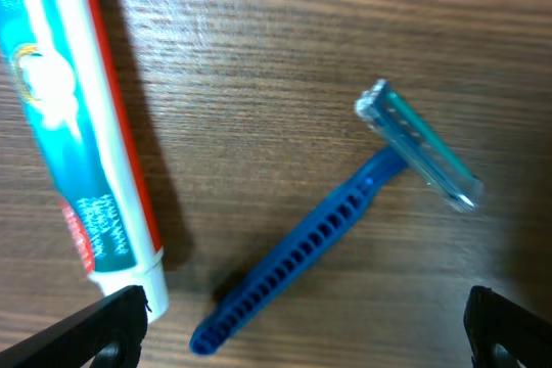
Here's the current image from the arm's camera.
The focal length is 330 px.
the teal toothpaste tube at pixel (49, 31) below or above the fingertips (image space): above
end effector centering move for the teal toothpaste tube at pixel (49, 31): left by 60 millimetres, then up by 71 millimetres
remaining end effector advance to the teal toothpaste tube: 14 millimetres
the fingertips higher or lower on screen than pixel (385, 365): higher
